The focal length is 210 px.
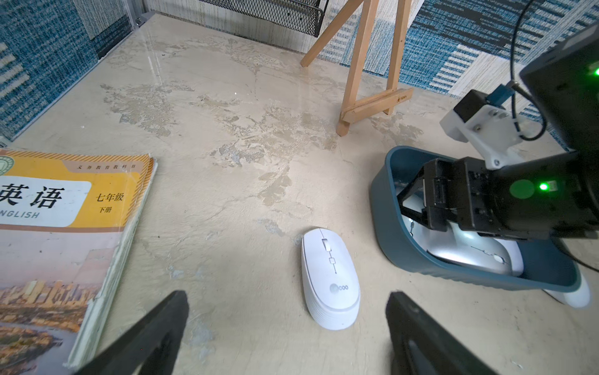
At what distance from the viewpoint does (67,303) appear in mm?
168

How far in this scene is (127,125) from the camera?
0.952 feet

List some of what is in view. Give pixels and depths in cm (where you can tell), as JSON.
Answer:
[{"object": "white mouse", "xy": [331, 278], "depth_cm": 21.2}, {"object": "silver mouse", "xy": [466, 250], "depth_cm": 27.0}, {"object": "dark blue-teal storage box", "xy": [453, 276]}]

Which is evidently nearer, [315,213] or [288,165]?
[315,213]

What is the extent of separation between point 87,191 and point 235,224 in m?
0.15

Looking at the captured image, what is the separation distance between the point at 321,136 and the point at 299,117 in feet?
0.18

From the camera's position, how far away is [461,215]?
0.642 ft

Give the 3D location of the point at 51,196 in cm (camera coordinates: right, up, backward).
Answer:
(-23.9, -1.4, -20.9)

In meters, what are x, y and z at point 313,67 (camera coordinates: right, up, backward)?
(0.056, 0.253, -0.496)

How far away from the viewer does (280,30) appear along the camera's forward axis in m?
0.51

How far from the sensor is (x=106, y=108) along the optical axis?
0.30 metres

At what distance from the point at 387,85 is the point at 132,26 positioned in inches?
22.76

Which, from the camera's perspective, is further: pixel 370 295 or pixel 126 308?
pixel 370 295

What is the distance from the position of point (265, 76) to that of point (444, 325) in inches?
18.26

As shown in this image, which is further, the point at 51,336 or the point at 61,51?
the point at 61,51

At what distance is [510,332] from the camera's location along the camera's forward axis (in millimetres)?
255

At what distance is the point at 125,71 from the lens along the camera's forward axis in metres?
0.34

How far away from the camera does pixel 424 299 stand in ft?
0.83
